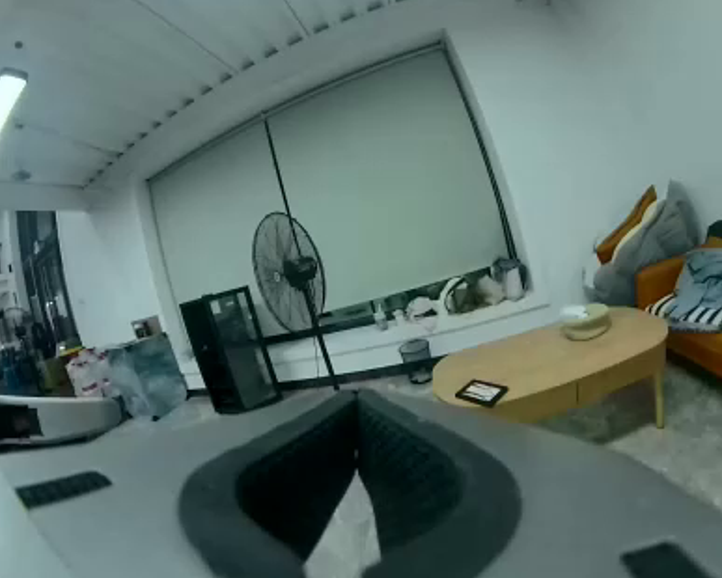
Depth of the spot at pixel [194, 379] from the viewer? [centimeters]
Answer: About 276.1cm
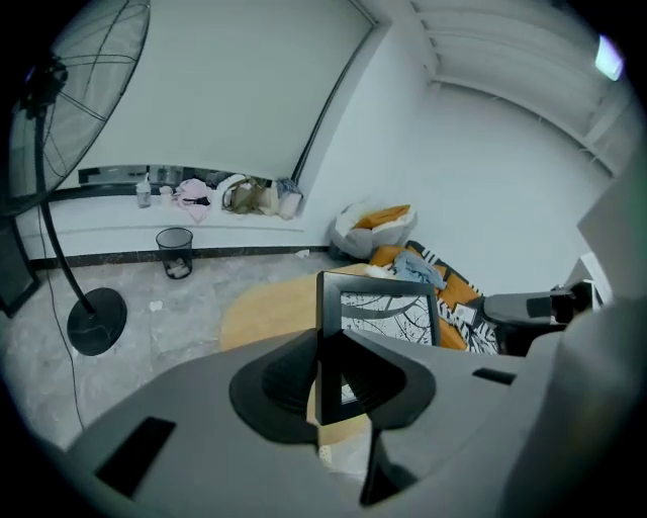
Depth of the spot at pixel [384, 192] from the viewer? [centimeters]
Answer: About 179.1cm
